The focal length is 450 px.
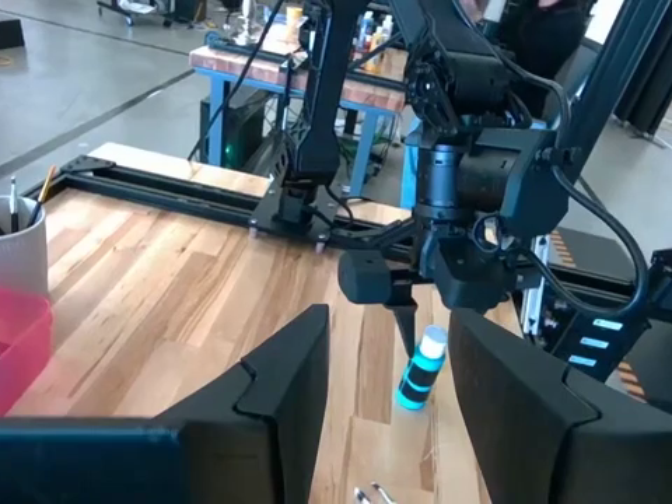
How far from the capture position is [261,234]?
72.0cm

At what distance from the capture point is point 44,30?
4544mm

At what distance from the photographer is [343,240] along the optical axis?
0.720m

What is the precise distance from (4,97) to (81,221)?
3.233 m

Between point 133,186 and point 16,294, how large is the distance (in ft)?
1.120

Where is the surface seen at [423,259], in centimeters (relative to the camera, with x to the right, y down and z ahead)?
(7.7, 0.7, 39.8)

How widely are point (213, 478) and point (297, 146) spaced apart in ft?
2.006

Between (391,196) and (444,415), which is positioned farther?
(391,196)

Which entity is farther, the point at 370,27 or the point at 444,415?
the point at 370,27

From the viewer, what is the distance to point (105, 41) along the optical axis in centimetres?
460.2

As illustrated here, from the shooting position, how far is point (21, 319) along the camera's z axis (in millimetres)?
452

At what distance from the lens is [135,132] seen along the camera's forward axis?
301.3 centimetres

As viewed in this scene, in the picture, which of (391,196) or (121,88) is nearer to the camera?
(391,196)

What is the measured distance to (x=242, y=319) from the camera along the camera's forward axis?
1.834 ft

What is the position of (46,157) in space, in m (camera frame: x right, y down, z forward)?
(-1.595, -0.521, 2.536)

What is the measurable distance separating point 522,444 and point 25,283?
21.64 inches

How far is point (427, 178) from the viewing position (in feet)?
1.265

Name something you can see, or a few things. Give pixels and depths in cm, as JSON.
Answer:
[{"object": "bottle", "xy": [422, 371], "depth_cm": 45.8}]
